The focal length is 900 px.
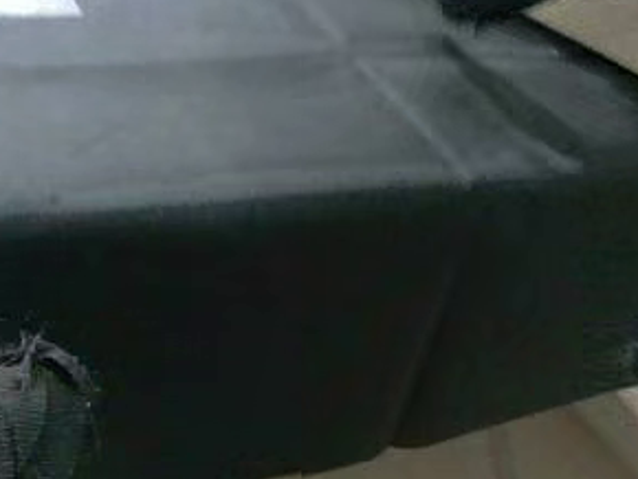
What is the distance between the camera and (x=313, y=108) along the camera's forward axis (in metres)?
0.270

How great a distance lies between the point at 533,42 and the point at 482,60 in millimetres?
36

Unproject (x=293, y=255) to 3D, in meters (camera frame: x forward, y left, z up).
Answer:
(0.237, 0.007, -0.004)

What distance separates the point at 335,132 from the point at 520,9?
0.329ft

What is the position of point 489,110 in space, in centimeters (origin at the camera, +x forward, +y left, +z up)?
(29.6, -5.6, 4.2)

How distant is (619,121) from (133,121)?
17.1cm

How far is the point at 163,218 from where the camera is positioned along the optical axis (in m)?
0.216

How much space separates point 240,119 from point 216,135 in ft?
0.041

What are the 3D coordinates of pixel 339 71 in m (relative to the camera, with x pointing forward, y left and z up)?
(0.293, -0.007, 0.055)

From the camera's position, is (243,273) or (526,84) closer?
(243,273)

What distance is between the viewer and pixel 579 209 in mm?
281

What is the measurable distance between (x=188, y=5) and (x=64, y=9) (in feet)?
0.138

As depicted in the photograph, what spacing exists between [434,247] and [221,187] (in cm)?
6.9

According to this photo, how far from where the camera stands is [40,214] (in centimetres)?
20.3

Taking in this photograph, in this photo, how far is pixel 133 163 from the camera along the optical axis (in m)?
0.225

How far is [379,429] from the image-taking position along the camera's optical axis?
0.296 meters

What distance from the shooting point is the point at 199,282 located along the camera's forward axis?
0.226 m

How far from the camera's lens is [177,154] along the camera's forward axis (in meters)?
0.234

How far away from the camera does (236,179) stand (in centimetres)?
23.2
